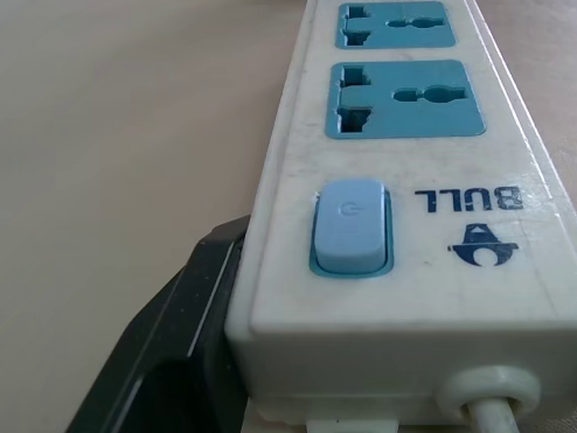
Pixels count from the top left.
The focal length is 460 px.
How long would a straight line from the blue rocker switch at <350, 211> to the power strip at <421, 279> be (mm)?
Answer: About 15 mm.
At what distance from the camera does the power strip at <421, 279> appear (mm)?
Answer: Around 68 mm.
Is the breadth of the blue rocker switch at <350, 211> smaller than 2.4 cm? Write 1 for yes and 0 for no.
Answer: 1
